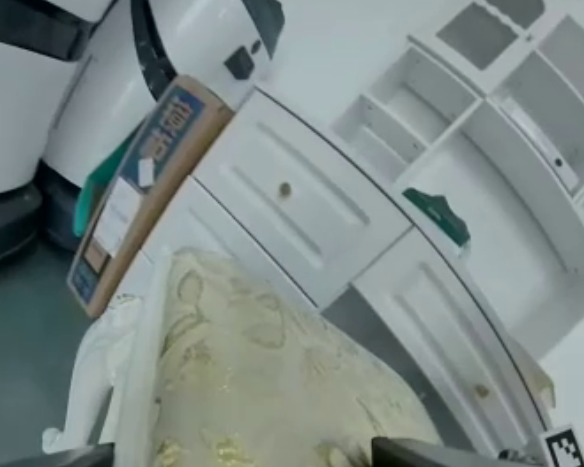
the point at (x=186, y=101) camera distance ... 21 in
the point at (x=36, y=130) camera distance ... 18 in
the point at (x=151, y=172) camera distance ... 22 in
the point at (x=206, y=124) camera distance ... 21 in
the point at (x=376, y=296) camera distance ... 18 in
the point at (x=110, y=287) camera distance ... 23 in
